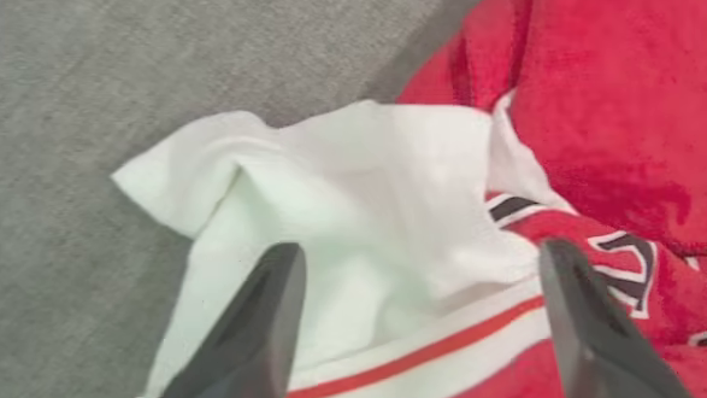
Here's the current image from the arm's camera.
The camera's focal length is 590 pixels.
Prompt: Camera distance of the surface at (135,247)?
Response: 0.173 meters

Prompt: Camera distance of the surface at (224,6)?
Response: 0.178 meters

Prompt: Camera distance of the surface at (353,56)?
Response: 0.184 meters

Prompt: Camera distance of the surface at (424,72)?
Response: 0.169 meters

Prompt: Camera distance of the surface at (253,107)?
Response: 0.178 meters

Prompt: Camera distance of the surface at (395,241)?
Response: 0.131 meters

